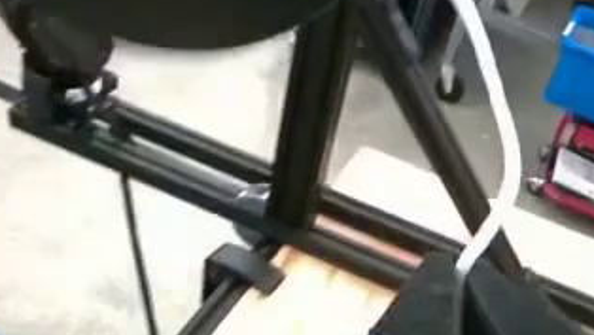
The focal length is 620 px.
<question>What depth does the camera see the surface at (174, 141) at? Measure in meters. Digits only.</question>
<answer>0.61</answer>
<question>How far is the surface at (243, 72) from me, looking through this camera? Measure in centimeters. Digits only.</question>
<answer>230</answer>
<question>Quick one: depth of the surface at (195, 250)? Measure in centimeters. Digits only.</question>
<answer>156</answer>
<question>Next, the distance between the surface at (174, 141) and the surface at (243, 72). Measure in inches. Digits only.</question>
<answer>68</answer>
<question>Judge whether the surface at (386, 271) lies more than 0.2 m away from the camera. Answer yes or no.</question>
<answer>yes</answer>
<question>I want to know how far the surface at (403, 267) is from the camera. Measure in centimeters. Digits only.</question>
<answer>51</answer>
